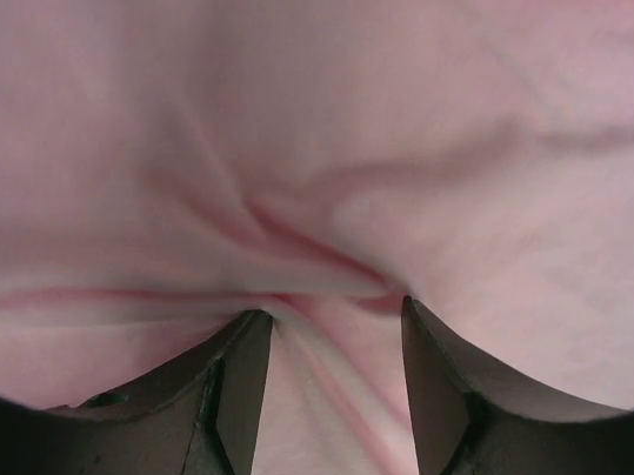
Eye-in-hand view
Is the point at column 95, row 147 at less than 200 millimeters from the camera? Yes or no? Yes.
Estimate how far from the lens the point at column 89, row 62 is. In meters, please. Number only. 0.118
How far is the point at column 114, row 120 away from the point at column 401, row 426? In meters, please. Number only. 0.155
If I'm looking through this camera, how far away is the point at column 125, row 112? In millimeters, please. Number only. 123
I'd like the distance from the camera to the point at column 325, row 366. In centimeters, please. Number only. 16.7
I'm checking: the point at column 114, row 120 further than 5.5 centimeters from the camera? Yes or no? Yes.
